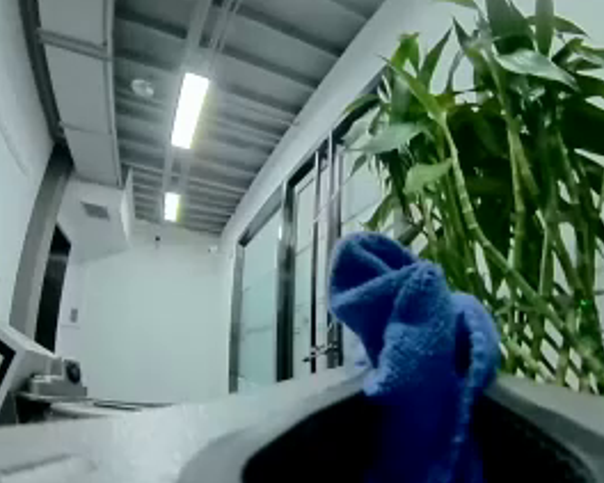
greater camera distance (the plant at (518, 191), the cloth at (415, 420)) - The plant.
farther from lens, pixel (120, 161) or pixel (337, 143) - Pixel (120, 161).
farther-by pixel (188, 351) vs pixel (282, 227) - 7.7 ft.
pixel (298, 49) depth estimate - 8.8 ft.
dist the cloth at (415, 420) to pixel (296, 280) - 9.1 ft.
